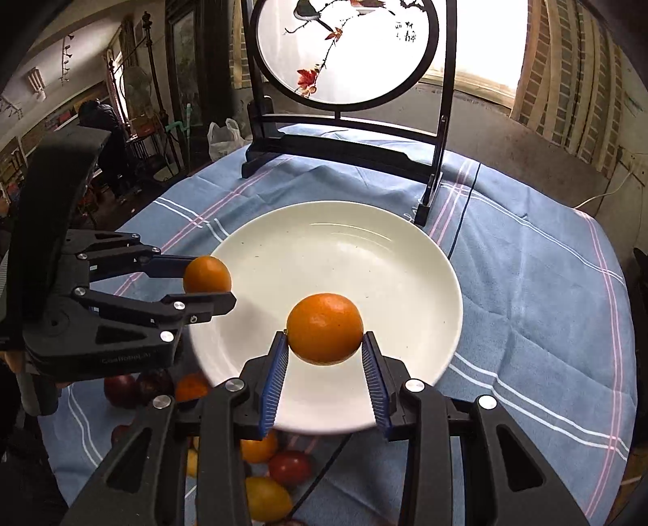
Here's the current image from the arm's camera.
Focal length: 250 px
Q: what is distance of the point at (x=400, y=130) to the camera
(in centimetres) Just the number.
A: 31.0
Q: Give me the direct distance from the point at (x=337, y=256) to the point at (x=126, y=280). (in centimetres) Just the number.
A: 30.5
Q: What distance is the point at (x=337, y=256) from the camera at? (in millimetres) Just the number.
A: 279
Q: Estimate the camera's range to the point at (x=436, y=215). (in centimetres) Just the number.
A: 33.7
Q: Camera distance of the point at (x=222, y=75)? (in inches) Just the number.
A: 40.9
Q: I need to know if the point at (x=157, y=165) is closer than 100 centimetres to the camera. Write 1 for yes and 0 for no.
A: 0
